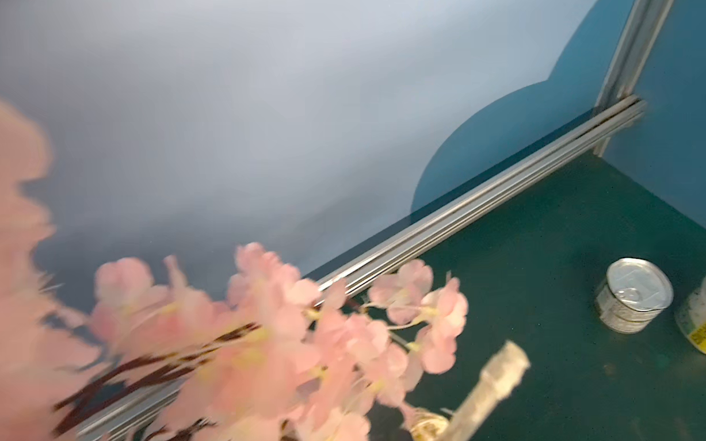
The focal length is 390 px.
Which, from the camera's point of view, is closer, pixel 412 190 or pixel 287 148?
pixel 287 148

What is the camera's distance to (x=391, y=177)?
0.499m

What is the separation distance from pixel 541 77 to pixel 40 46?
549 millimetres

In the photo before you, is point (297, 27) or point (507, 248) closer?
point (297, 27)

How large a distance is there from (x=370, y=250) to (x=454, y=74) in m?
0.230

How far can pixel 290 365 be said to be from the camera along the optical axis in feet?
0.527

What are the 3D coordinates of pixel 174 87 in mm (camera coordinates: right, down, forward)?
(-128, -91, 296)

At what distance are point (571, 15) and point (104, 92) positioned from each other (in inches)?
20.84

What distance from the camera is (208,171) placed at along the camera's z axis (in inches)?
13.98

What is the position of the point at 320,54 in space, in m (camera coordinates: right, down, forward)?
(-0.026, -0.136, 0.340)

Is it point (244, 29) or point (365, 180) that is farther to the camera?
point (365, 180)

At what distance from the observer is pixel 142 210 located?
1.129 ft

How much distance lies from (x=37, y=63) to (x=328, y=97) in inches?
8.13

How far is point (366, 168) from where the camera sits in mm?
465

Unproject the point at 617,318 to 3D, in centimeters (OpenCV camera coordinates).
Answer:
(34.4, 11.9, 46.8)

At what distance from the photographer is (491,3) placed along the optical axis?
0.405m

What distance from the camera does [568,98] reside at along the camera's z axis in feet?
1.991

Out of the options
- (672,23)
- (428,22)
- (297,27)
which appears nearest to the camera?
(297,27)

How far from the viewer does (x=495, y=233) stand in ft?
1.912

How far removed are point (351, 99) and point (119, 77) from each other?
19.4cm

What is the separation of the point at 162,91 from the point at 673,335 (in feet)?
2.040

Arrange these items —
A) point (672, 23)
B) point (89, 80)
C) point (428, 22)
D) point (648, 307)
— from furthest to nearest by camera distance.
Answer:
point (672, 23) > point (648, 307) > point (428, 22) > point (89, 80)

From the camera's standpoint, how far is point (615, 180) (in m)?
0.608
